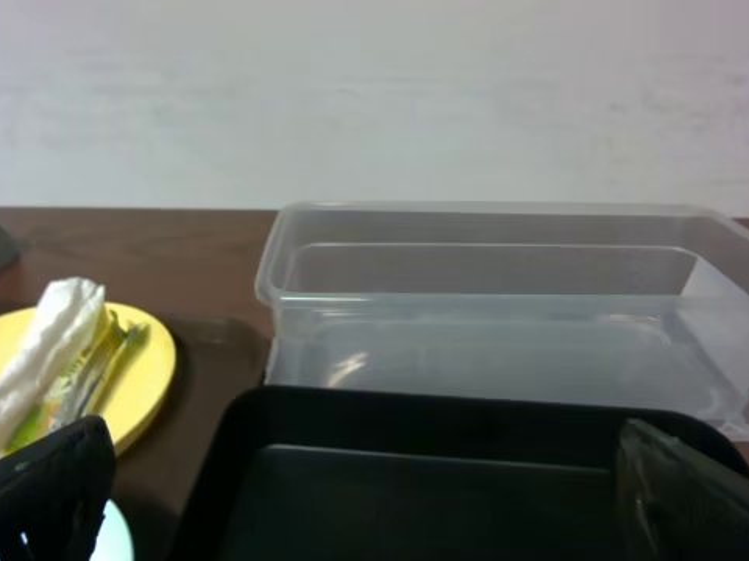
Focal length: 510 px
sideways move to the white napkin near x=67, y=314:
Left by 20.8 centimeters
